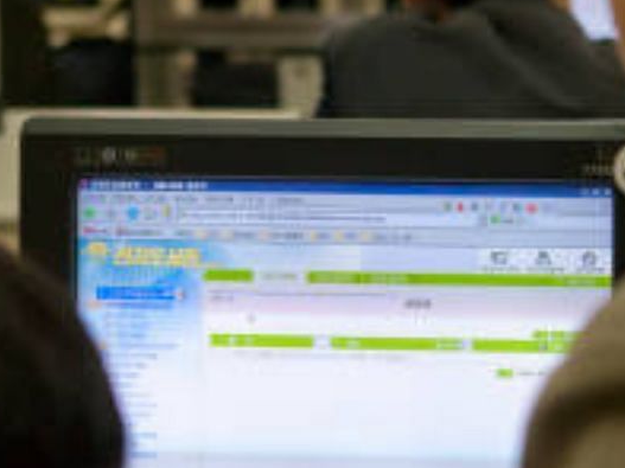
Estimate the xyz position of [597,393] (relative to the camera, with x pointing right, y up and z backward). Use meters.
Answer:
(0.09, -0.05, -0.76)

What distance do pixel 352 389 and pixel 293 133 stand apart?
0.17 metres

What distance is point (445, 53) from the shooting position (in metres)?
2.70

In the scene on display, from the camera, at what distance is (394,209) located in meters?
1.51

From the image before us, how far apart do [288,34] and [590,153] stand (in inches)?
153

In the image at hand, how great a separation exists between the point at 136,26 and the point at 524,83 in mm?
2890

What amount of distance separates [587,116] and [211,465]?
1.13 meters

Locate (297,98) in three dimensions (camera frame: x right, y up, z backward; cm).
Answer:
(-3, 30, -527)

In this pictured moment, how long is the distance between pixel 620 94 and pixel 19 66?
1.62 m

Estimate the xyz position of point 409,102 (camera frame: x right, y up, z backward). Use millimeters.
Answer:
(110, 149, -2679)

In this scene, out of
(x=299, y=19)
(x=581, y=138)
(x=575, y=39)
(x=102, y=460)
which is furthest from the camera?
(x=299, y=19)

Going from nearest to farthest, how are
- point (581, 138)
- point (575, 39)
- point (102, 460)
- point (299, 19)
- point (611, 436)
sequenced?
point (611, 436)
point (102, 460)
point (581, 138)
point (575, 39)
point (299, 19)

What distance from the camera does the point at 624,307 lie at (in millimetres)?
775

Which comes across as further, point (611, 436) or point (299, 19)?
point (299, 19)

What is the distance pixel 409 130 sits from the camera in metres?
1.52

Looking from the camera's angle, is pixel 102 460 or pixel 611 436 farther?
pixel 102 460

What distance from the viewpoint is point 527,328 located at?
1.51 m

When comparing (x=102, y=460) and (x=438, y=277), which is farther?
(x=438, y=277)

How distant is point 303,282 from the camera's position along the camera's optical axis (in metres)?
1.52

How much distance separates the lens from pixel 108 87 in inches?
206

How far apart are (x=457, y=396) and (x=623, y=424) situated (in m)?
0.76

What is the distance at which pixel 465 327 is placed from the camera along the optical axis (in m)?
1.52

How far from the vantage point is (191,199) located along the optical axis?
1533 mm
